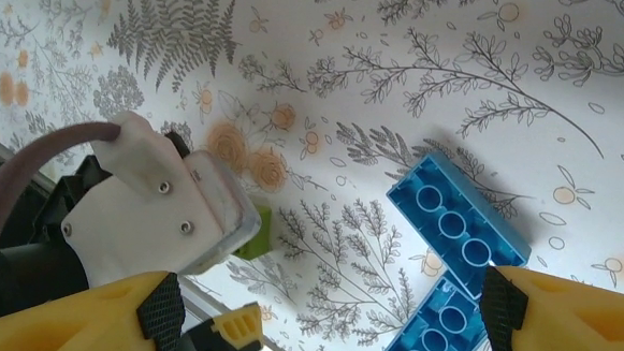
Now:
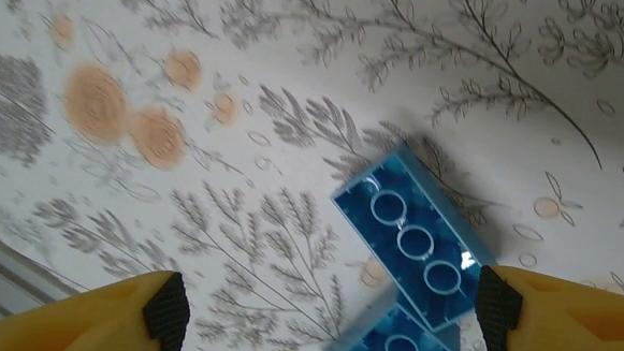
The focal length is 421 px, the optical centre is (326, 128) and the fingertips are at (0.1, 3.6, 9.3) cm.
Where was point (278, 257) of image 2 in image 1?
[357, 256]
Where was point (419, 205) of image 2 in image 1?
[456, 199]
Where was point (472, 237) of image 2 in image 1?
[501, 222]
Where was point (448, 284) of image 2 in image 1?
[482, 258]
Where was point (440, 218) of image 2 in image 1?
[472, 206]
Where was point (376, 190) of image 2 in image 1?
[419, 186]
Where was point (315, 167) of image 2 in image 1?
[379, 180]
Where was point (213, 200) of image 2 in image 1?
[307, 213]
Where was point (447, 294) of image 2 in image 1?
[481, 266]
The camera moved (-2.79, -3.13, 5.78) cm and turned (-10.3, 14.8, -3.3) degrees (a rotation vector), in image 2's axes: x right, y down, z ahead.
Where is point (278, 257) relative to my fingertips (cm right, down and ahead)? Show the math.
In image 1: (357, 256)
Lens distortion: small
With the camera's turn undone = (357, 256) rotated by (10.3, -14.8, 3.3) degrees = (243, 176)
Disparity in y = 176 - 257 = -81 px
Pixels from centre = 176 - 128 = 48 px
Depth = (focal length * move down - pixels from centre * move ahead) / disparity = (421 * (-3.13) - 48 * 5.78) / (-81) = (-1317.73 - 277.44) / (-81) = -1595.17 / (-81) = 19.7 cm
Right of the camera = (x - centre x) * depth / focal length = (278 - 326) * 19.7 / 421 = -2.2 cm
Down from the camera = (y - centre y) * depth / focal length = (257 - 128) * 19.7 / 421 = 6.0 cm
Offset = (right, down, depth) - fingertips = (-2.2, 6.0, 19.7) - (0.1, 3.6, 9.3) = (-2.3, 2.4, 10.4) cm
Would the fingertips close on that exact spot? no
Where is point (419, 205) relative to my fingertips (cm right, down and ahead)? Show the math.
In image 1: (456, 199)
Lens distortion: small
With the camera's turn undone = (456, 199) rotated by (10.3, -14.8, 3.3) degrees = (340, 125)
Disparity in y = 125 - 205 = -80 px
Pixels from centre = 125 - 128 = -3 px
Depth = (focal length * move down - pixels from centre * move ahead) / disparity = (421 * (-3.13) - (-3) * 5.78) / (-80) = (-1317.73 - (-17.34)) / (-80) = -1300.39 / (-80) = 16.3 cm
Right of the camera = (x - centre x) * depth / focal length = (419 - 326) * 16.3 / 421 = 3.6 cm
Down from the camera = (y - centre y) * depth / focal length = (205 - 128) * 16.3 / 421 = 3.0 cm
Offset = (right, down, depth) - fingertips = (3.6, 3.0, 16.3) - (0.1, 3.6, 9.3) = (3.5, -0.6, 7.0) cm
Would the fingertips close on that exact spot? no
